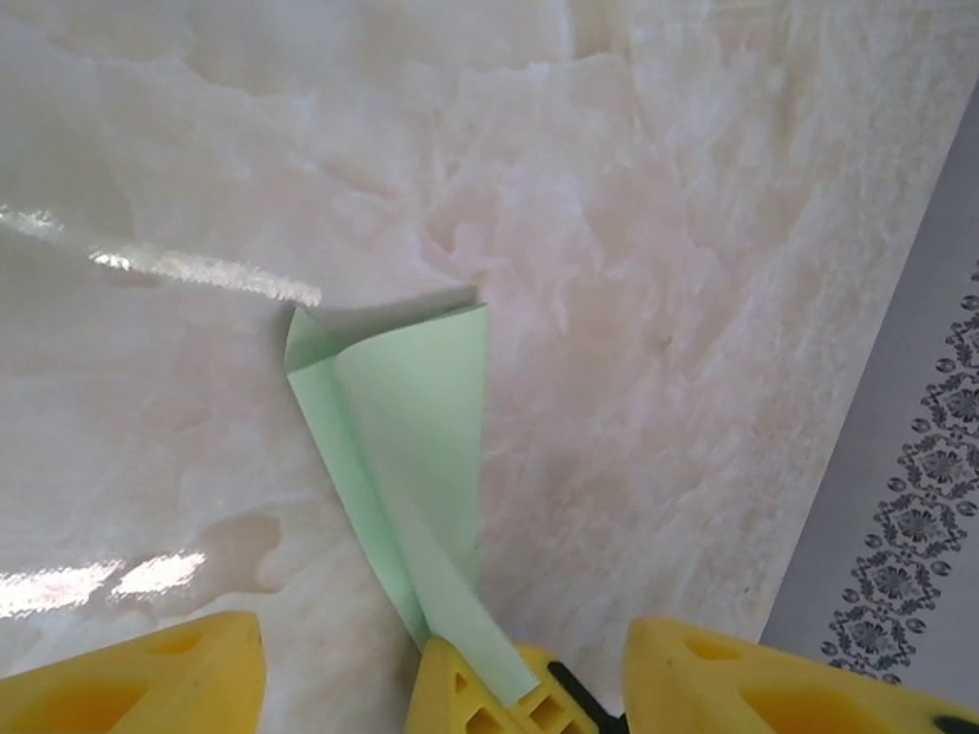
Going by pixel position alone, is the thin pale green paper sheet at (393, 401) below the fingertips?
no
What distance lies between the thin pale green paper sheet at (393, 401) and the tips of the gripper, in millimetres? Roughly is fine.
~108 millimetres
